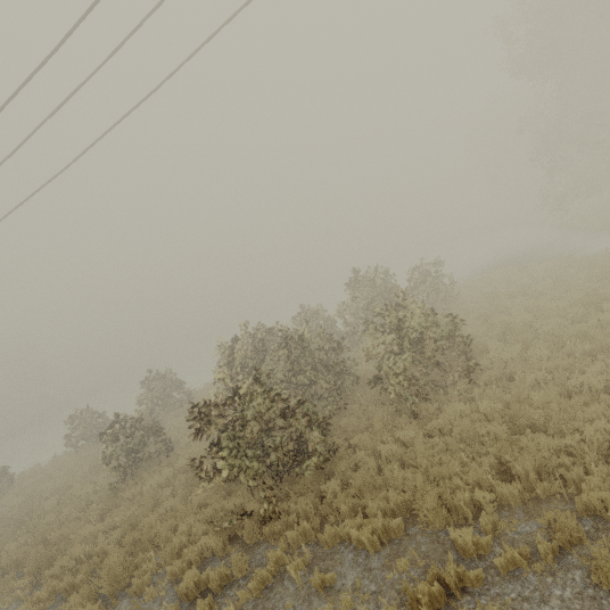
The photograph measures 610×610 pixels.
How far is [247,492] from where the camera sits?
8557 mm

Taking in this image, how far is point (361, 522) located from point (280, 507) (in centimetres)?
220

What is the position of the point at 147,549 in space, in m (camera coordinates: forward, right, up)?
(8.81, -3.82, -5.98)

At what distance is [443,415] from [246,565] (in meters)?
5.23

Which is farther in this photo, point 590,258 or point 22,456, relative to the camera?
point 22,456

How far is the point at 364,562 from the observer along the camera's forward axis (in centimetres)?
559

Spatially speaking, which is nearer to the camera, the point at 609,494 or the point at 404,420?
the point at 609,494

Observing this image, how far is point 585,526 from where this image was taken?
4.60 m

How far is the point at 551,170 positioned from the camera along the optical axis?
79.5 feet

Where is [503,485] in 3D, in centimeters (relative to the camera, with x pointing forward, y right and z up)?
(589, 339, -308)

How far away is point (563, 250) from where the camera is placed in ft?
68.6

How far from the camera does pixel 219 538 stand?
7478 millimetres

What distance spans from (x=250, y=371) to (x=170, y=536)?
5516 millimetres

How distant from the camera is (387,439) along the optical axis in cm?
867

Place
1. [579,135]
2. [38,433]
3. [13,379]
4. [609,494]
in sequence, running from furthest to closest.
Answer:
1. [13,379]
2. [38,433]
3. [579,135]
4. [609,494]

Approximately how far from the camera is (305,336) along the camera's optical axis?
37.1 ft

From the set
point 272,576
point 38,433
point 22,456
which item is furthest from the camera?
point 38,433

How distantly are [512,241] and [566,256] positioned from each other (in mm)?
16341

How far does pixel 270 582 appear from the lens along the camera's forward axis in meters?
6.02

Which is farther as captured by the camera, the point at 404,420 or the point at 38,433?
the point at 38,433
